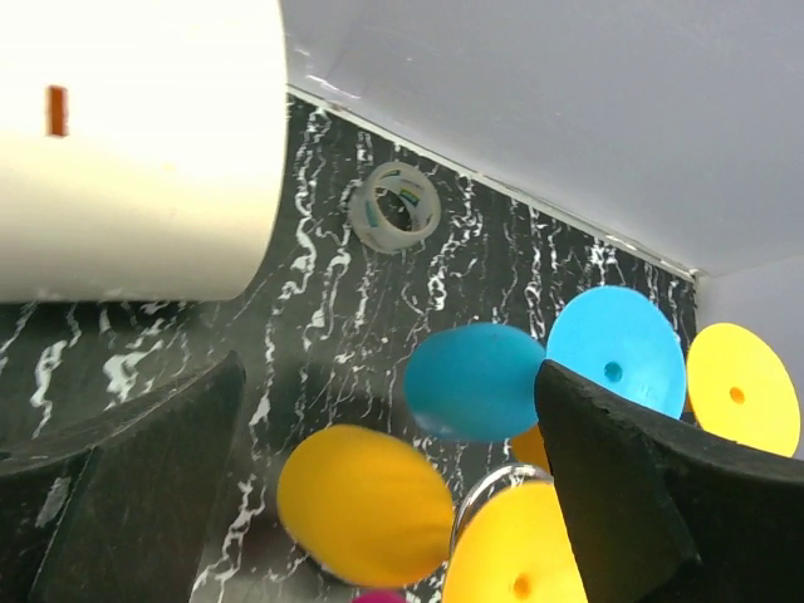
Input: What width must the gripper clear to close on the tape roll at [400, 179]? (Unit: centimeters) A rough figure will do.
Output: 11 centimeters
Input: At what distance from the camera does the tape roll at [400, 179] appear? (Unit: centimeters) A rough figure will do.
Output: 57 centimeters
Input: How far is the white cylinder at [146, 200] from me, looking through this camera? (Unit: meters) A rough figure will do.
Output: 0.25 meters
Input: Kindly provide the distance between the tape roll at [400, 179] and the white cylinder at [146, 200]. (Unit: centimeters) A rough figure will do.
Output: 36 centimeters
